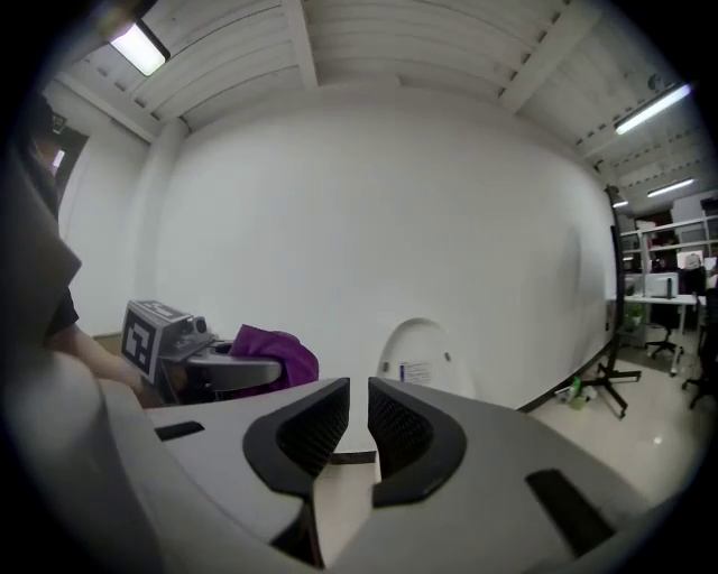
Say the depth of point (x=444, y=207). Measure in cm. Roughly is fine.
99
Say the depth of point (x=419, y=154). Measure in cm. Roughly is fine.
98
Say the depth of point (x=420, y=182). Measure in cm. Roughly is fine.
98
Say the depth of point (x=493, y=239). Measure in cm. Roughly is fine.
99
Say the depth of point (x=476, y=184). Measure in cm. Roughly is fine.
98
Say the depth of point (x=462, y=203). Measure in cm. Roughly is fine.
99
